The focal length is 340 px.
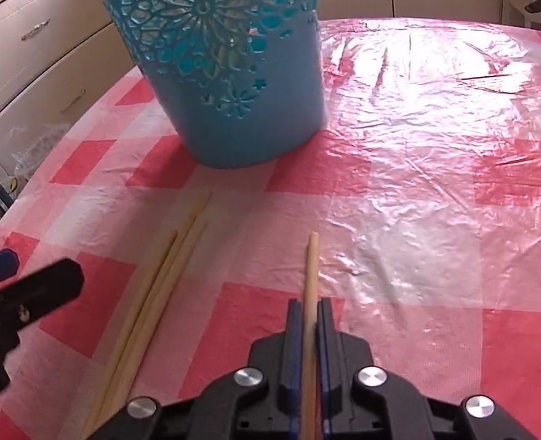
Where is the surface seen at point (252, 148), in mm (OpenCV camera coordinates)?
(-11, -41, 195)

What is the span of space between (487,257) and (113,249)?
0.642ft

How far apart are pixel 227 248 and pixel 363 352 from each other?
0.093 metres

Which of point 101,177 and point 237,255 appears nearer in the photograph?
point 237,255

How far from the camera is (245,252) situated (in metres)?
0.162

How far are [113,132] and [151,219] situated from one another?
0.147 m

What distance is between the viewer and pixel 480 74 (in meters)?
0.214

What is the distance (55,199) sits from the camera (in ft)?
0.811

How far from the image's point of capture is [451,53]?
244mm

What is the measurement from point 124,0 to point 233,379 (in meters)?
0.163

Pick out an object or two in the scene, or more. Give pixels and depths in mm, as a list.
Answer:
- checked tablecloth (506, 189): 142 mm
- single chopstick (311, 267): 145 mm

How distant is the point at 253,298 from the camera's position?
0.144 metres

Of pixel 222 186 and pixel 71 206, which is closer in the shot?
pixel 222 186

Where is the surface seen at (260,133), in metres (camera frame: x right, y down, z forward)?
(-0.006, -0.048, 0.188)

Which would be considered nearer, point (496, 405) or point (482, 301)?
point (496, 405)

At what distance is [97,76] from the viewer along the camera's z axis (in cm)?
119.7

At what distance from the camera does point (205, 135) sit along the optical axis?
19.0 cm

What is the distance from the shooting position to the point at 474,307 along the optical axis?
111 mm
